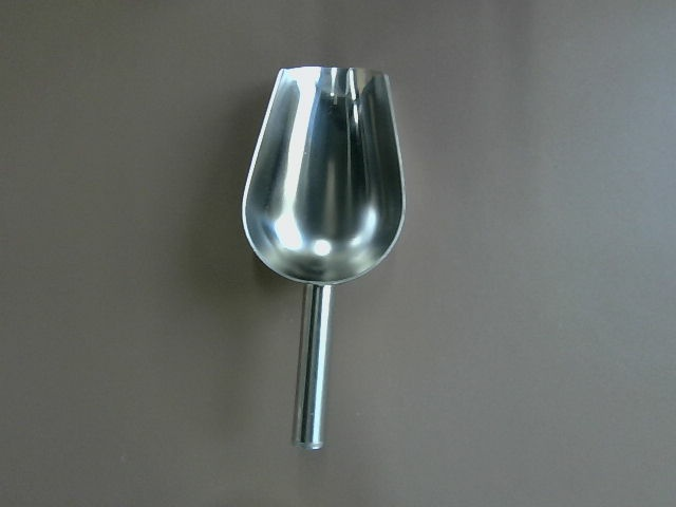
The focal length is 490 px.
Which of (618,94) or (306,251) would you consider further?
(618,94)

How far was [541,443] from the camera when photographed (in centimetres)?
31.5

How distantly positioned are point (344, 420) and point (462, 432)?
7.6cm

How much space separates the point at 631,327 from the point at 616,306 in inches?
0.65

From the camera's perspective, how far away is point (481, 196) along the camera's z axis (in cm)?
31.1

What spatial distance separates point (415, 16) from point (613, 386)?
0.267m

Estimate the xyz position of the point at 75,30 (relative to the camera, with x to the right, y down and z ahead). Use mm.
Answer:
(-174, -146, 321)

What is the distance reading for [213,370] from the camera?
32.5 centimetres

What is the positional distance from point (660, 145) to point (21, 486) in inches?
18.88

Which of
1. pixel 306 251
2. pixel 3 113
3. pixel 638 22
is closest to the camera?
pixel 306 251

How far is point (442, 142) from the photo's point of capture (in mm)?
311

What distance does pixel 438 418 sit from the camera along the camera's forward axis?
1.043 ft

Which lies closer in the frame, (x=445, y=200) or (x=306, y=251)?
(x=306, y=251)

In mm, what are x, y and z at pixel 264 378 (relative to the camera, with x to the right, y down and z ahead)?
(-49, 84, 323)

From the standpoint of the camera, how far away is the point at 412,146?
1.024ft

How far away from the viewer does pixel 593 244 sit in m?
0.309

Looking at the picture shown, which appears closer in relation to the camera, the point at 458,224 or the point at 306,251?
the point at 306,251

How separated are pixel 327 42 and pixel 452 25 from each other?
79mm

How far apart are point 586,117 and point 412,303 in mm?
160

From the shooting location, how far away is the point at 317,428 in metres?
0.305

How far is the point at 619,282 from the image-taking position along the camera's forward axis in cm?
30.9

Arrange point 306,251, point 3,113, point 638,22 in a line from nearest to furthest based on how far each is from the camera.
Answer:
point 306,251 → point 638,22 → point 3,113

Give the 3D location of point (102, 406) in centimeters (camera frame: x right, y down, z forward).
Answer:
(-16.0, 10.4, 33.0)
